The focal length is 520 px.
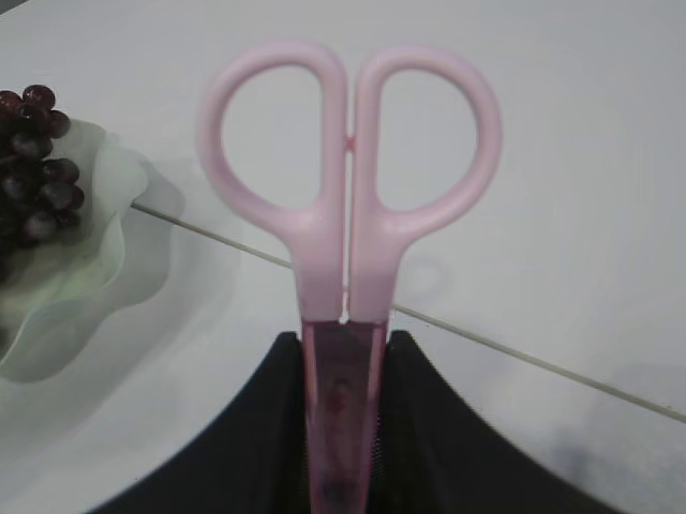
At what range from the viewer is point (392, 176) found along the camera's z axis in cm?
40.3

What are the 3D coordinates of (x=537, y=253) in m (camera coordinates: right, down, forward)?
(0.124, 0.011, 0.342)

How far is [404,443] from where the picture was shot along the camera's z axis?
91 millimetres

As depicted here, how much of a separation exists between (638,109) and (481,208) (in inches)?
7.37

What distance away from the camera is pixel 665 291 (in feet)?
1.038

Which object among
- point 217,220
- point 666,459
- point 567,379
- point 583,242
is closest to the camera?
point 666,459

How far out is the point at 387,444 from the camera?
0.356 ft

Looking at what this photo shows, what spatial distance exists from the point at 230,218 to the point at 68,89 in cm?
26.0

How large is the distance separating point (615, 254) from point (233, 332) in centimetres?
24.5

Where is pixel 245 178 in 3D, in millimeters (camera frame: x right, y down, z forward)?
(-77, -46, 410)

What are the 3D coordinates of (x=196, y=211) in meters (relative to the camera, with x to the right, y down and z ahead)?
(-0.109, -0.019, 0.387)

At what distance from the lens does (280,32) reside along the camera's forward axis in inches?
22.52

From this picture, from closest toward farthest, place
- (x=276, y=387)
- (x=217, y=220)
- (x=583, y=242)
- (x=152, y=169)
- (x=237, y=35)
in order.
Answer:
1. (x=276, y=387)
2. (x=583, y=242)
3. (x=217, y=220)
4. (x=152, y=169)
5. (x=237, y=35)

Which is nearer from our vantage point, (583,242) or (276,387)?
(276,387)

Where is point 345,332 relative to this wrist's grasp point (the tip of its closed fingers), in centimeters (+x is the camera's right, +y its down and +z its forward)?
(0.1, -0.6, -1.5)

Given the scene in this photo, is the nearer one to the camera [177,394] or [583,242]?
[177,394]

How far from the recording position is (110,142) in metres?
0.364

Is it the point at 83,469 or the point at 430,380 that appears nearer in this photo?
the point at 430,380

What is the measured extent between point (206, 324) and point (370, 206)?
0.245m

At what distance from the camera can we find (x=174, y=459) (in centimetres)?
7.1

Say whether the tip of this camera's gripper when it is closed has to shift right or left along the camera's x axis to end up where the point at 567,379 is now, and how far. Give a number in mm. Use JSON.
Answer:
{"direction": "right", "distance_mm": 119}

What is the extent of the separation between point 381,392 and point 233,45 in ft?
1.691

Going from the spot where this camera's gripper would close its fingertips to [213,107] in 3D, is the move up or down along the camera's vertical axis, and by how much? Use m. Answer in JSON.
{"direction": "up", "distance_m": 0.048}

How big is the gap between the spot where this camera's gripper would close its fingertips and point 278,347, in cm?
1.9

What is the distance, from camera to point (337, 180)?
0.094 meters

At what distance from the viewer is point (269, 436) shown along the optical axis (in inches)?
3.02
